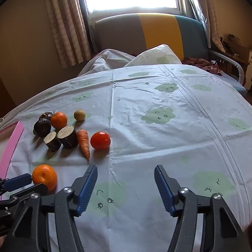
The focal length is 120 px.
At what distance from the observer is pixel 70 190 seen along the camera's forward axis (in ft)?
0.226

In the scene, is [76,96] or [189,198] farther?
[76,96]

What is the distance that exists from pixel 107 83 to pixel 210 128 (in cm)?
30.3

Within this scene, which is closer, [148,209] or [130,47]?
[148,209]

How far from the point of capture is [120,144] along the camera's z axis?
183mm

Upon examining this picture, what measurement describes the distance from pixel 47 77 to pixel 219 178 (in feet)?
5.177

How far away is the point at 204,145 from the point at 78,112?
24.3cm

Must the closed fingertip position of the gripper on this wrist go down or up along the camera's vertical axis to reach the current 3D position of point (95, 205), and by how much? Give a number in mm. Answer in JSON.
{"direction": "down", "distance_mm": 50}

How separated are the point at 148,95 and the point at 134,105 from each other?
0.048m

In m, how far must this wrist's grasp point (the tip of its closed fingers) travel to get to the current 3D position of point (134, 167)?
0.029

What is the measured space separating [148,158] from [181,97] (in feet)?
0.577

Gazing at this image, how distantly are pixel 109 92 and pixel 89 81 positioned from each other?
0.138m

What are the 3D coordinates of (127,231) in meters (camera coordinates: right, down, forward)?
(0.002, 0.115, 0.092)

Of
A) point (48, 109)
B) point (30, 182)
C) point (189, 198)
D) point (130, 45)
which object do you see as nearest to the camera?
point (189, 198)

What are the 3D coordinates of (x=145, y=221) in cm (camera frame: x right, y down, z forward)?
(2.2, 10.4, 9.9)

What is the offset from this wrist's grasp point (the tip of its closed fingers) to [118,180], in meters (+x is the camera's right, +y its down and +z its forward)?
(-0.010, 0.023, 0.015)

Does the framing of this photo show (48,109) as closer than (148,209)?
No

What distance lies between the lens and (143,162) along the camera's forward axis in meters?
0.156

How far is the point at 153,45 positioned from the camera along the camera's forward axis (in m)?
0.862

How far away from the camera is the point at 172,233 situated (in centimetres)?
8.3

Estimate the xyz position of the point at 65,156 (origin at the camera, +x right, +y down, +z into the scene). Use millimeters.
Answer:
(-103, 51, 180)

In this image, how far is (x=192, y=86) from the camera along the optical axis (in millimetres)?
283

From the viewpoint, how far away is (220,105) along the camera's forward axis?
0.712 feet

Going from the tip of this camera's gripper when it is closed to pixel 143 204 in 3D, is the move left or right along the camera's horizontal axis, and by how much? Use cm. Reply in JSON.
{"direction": "right", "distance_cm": 2.0}

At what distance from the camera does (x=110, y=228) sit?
0.315ft

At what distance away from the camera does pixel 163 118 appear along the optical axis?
21.0cm

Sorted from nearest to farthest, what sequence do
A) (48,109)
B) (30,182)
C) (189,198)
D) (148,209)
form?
(189,198) < (148,209) < (30,182) < (48,109)
